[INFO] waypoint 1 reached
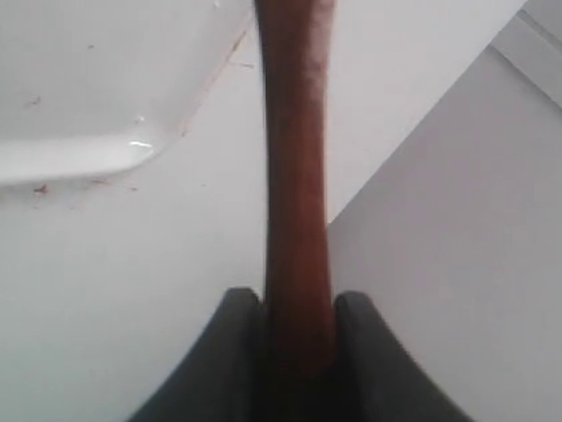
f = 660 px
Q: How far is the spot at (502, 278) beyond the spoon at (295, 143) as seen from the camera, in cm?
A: 94.7 centimeters
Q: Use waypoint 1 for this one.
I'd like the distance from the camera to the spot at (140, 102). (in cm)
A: 32.6 centimeters
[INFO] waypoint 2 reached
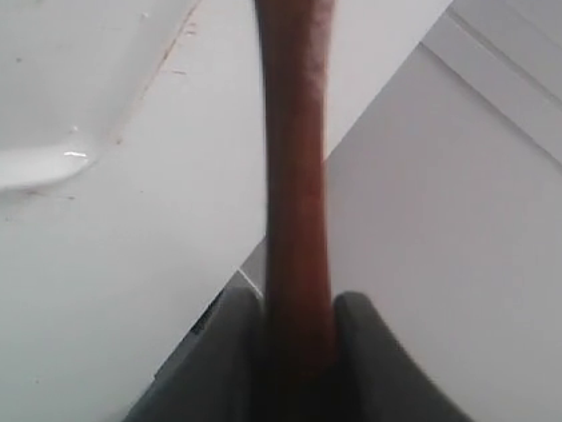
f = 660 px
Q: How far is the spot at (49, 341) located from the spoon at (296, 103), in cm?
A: 44.7 centimeters
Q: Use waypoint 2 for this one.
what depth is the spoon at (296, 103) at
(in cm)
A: 9.9 centimeters
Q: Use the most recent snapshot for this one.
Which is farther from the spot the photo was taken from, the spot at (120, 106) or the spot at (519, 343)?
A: The spot at (519, 343)
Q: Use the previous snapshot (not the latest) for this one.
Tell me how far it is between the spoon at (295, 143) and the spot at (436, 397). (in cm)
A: 4.1 centimeters
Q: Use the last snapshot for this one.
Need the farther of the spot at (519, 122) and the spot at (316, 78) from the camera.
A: The spot at (519, 122)
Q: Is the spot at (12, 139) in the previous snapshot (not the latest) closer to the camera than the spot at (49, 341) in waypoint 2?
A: Yes
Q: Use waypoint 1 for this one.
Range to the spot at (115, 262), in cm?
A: 43.4 centimeters
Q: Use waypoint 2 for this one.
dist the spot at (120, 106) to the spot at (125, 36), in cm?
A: 4.7 centimeters
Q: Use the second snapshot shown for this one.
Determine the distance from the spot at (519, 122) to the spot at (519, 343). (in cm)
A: 34.5 centimeters
